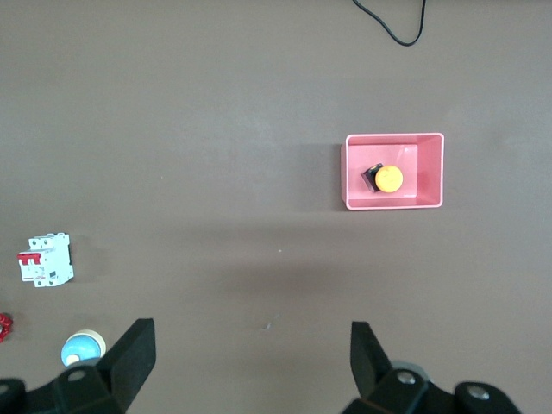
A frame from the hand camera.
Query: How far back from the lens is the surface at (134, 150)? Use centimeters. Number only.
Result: 53.9
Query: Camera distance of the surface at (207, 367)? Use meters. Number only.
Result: 0.580
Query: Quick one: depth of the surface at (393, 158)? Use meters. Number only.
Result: 0.552
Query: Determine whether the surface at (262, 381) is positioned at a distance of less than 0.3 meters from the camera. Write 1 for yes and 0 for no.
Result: 0
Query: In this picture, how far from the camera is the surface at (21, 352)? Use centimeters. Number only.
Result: 56.8
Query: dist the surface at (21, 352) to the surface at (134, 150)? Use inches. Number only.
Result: 15.8
